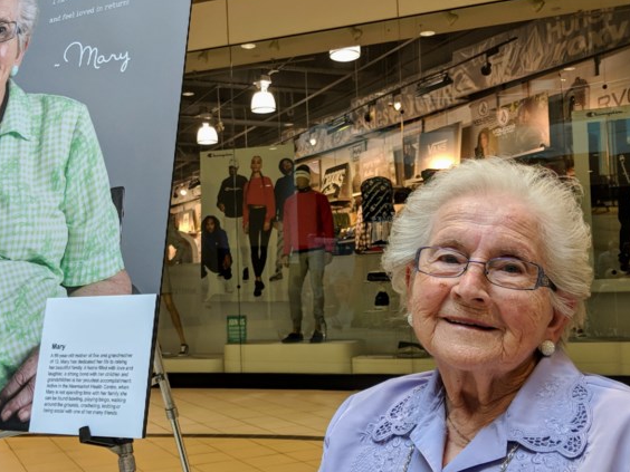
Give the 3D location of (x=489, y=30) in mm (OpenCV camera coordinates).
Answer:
(1590, -1873, 7233)

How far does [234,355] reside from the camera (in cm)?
854

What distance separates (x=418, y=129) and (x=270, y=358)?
2.88 meters

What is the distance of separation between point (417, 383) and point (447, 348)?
0.57ft

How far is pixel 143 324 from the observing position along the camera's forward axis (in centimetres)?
168

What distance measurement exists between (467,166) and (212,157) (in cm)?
747

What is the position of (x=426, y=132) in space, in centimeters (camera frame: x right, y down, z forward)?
(110, -103, 778)

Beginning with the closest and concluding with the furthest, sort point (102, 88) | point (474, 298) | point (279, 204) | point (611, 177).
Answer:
point (474, 298) < point (102, 88) < point (611, 177) < point (279, 204)

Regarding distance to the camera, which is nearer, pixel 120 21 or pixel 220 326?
pixel 120 21

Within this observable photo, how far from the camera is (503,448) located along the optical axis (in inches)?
48.4

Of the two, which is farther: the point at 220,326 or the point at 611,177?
the point at 220,326

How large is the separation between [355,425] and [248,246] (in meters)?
7.14

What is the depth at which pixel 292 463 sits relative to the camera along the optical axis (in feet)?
17.4

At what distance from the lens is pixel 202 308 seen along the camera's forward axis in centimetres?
871

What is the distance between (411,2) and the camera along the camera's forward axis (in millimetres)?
7167

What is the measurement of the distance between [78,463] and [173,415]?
3592 mm

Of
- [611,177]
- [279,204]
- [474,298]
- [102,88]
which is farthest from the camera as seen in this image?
[279,204]

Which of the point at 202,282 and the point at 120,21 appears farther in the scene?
the point at 202,282

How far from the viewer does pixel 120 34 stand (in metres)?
1.87

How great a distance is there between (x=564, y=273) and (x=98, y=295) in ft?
3.30

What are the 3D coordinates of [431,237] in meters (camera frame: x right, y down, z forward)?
(0.21, 0.00, 1.43)

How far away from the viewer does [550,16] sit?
7047 millimetres

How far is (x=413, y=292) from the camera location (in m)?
1.42
